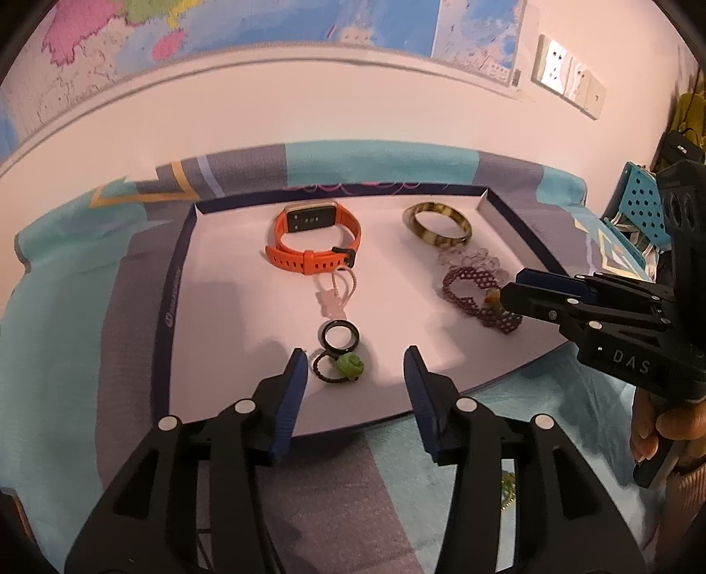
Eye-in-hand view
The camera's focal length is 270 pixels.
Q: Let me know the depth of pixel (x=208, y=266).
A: 18.4 cm
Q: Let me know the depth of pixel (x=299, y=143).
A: 25.5 cm
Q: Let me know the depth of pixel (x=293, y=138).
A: 25.5 cm
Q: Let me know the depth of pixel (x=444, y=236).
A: 21.9 cm
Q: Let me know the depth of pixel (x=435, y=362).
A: 15.6 cm
